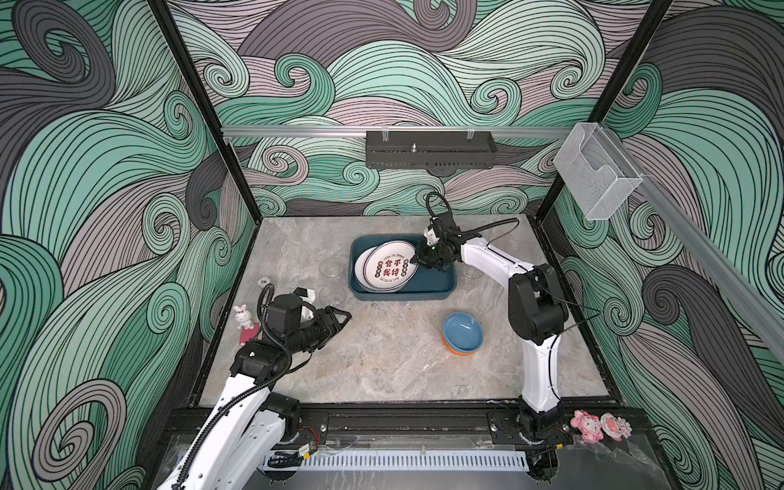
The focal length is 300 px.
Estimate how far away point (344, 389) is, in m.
0.812
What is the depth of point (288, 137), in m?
1.028
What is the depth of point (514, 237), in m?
1.193
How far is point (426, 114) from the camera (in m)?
0.965
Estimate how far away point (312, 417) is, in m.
0.766
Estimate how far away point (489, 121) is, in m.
0.980
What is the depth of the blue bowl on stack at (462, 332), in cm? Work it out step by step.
Real span ≈ 12.0 cm
Endpoints: (443, 322), (482, 341)
Span in pixels = √((482 − 443)² + (341 − 322)²) = 43 px
Distance from the camera = focal length × real span / span in pixels = 300 × 12.0 / 43 = 83.7 cm
